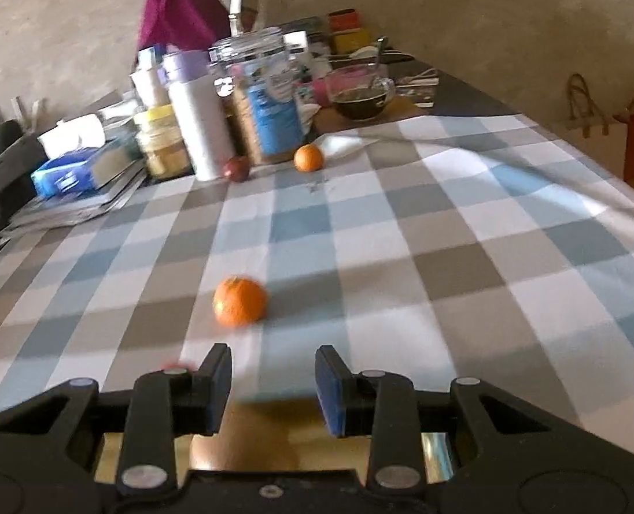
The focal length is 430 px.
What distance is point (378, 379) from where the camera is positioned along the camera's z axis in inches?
3.70

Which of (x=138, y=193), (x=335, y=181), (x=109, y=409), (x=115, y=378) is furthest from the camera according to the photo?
(x=138, y=193)

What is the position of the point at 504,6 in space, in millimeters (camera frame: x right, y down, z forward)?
(813, -1033, 1461)

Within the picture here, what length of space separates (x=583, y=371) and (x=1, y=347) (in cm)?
52.1

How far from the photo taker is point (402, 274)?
351 mm

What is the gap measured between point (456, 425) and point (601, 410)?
7.74 inches

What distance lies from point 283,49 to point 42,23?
5.163 feet

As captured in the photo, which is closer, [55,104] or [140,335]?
[140,335]

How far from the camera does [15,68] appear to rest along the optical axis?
1.469 meters

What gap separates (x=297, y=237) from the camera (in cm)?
43.3

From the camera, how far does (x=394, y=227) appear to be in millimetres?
412

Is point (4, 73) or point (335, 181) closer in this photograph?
point (335, 181)

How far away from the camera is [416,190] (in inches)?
18.44

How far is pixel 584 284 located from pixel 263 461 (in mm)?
268

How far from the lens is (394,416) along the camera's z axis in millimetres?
76

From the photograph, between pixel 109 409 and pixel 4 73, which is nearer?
pixel 109 409

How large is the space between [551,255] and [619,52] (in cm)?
201.1

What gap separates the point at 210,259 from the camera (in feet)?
1.414

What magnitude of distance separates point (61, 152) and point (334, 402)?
79.2 centimetres

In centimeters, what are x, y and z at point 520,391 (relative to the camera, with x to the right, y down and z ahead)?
(12.5, 8.1, 23.3)

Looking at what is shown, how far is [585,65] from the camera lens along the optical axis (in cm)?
157.6

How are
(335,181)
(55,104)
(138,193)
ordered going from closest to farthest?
(335,181), (138,193), (55,104)

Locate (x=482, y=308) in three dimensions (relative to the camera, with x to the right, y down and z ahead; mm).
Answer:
(122, 37, 300)
